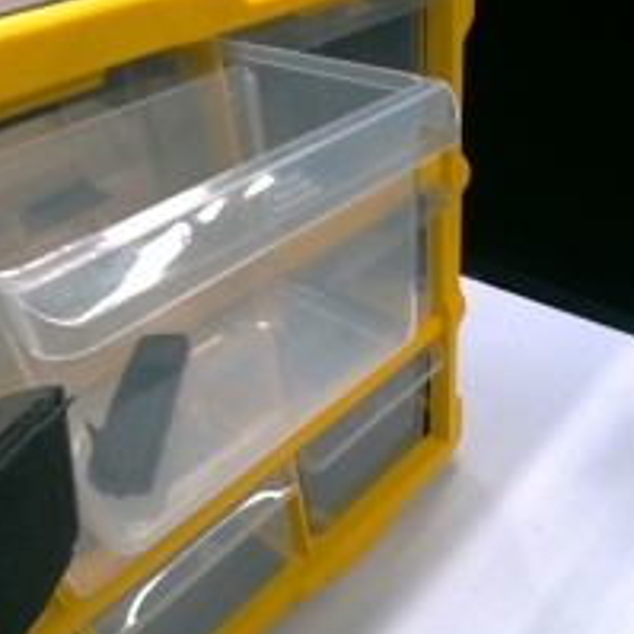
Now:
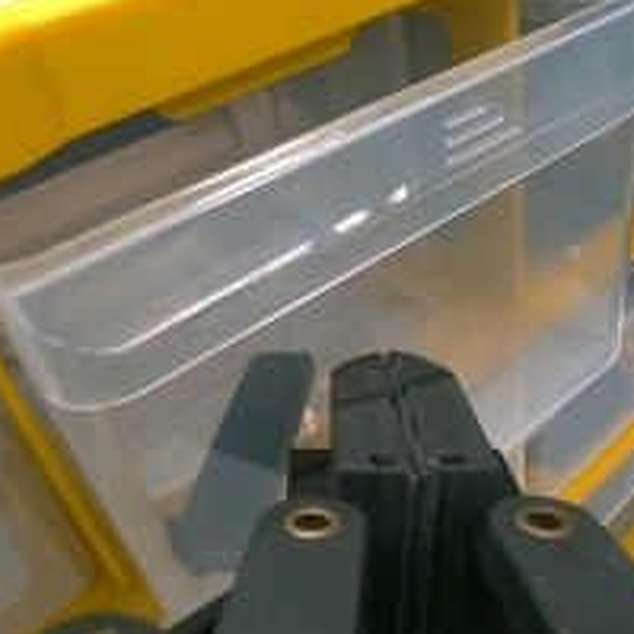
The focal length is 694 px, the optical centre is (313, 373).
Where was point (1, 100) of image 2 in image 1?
out of view
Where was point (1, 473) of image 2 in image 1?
out of view
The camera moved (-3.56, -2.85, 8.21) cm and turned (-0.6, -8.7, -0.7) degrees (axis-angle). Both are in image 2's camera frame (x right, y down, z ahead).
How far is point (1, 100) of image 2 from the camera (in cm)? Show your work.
In image 1: out of view, so can't triangulate
Depth by eye ~ 8.2 cm
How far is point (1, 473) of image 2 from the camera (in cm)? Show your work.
In image 1: out of view, so can't triangulate
Depth by eye ~ 11.3 cm
